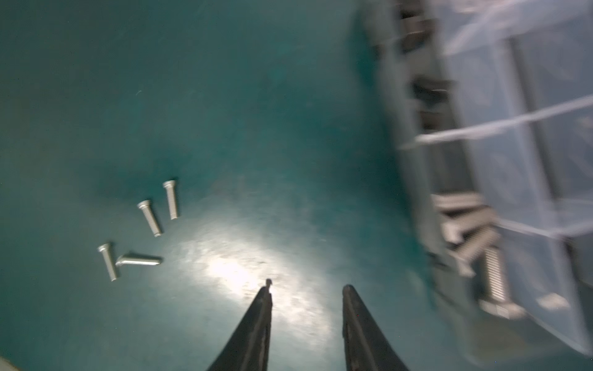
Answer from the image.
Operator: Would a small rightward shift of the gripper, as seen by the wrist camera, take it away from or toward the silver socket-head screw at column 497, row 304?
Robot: toward
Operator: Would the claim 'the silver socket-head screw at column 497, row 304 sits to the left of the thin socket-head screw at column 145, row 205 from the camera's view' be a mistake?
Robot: yes
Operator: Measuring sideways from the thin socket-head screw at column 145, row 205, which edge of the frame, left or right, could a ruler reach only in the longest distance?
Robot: right
